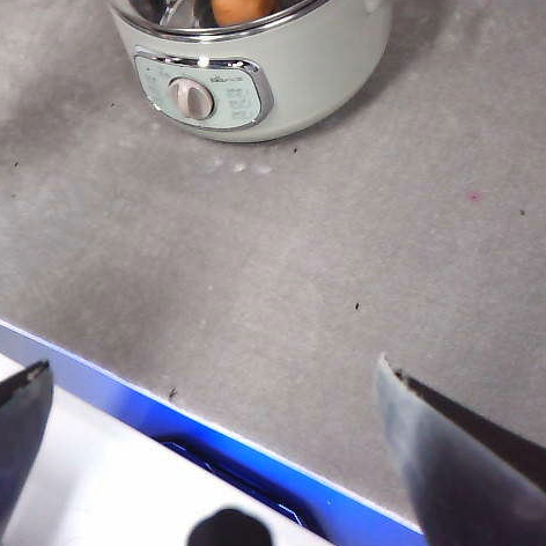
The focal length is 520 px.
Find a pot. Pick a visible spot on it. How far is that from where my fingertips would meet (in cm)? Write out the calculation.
Where the fingertips would meet: at (222, 374), depth ≈ 13.4 cm
Pot: at (305, 66), depth ≈ 40.2 cm
Ahead = object depth - fingertip depth = 40.2 - 13.4 = 26.8 cm
Right of the fingertips ≈ 6.4 cm
Down from the fingertips ≈ -18.5 cm
Total distance = sqrt(ahead^2 + right^2 + down^2) = sqrt(26.8^2 + 6.4^2 + (-18.5)^2) = 33.2 cm
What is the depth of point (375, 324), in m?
0.40
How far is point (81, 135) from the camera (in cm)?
55.2
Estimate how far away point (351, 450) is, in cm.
36.4
